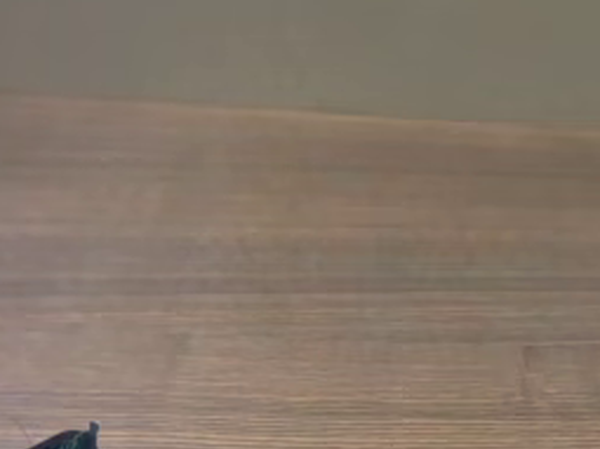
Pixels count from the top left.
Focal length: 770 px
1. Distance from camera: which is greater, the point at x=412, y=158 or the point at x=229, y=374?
The point at x=412, y=158
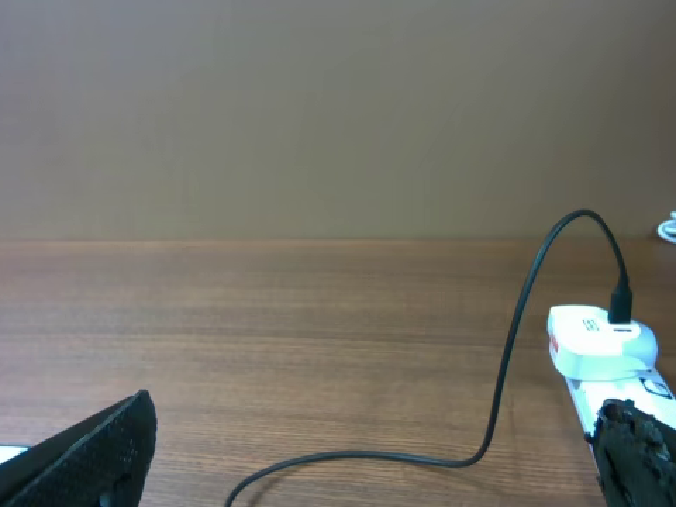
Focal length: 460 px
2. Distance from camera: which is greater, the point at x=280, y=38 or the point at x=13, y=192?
The point at x=13, y=192
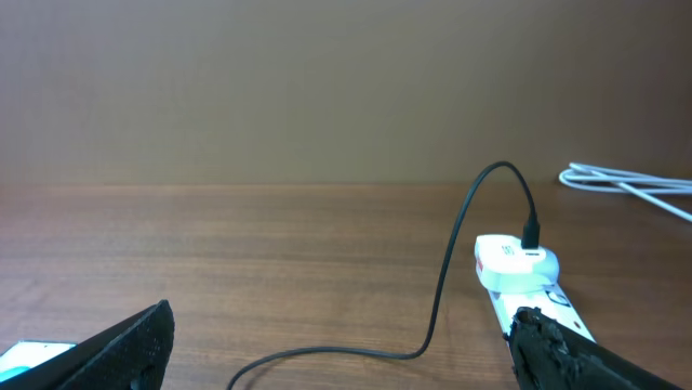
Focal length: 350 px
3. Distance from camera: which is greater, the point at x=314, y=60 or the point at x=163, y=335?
The point at x=314, y=60
